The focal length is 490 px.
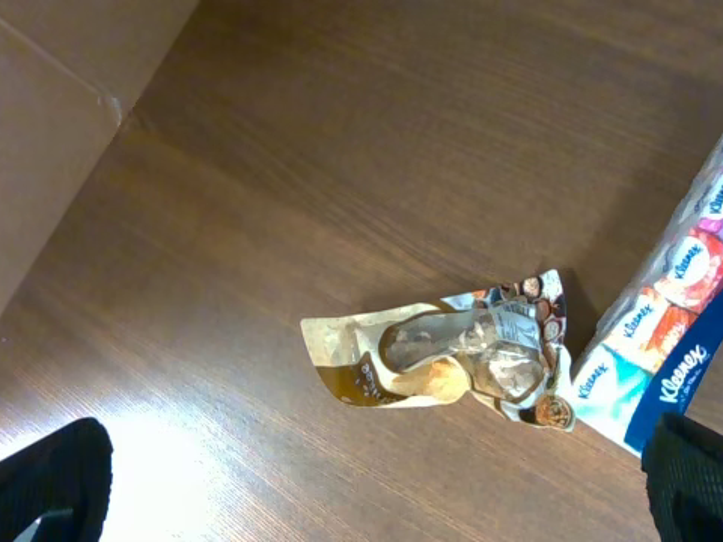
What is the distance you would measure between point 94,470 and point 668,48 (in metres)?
0.53

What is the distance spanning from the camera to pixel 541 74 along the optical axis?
0.46m

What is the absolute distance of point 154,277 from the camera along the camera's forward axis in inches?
20.40

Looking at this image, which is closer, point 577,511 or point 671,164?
point 577,511

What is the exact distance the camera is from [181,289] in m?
0.51

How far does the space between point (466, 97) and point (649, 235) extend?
0.701 ft

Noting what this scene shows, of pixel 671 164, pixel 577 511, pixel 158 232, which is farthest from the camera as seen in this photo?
pixel 158 232

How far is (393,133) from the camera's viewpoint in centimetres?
48.4

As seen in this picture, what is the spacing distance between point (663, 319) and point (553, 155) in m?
0.18

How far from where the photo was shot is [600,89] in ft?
1.44

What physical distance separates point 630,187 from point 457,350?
0.21m

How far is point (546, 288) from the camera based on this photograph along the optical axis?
0.40 m

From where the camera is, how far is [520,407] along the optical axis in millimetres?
339

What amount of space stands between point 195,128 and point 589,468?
509 mm

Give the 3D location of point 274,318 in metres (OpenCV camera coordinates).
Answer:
(-0.081, 0.045, 0.472)

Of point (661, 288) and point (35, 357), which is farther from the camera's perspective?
point (35, 357)

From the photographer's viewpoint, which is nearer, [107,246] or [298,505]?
[298,505]

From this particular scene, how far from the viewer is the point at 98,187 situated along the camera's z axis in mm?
564

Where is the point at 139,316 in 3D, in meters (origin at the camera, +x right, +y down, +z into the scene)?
(-0.223, 0.047, 0.512)

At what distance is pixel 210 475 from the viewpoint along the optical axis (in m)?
0.45

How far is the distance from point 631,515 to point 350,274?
30.4cm

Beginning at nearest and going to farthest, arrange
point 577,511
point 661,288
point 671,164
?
point 661,288, point 577,511, point 671,164

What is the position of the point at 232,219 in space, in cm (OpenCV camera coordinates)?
(-12.9, -5.3, 51.0)
